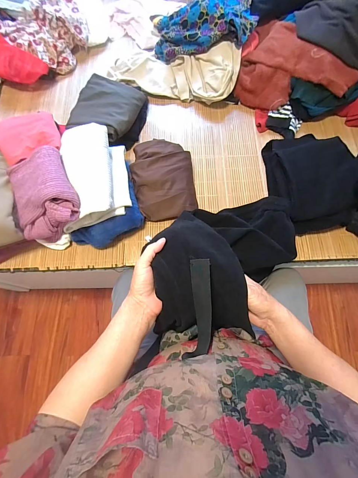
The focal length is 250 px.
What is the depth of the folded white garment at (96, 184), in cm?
67.8
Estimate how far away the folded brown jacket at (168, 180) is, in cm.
74.9
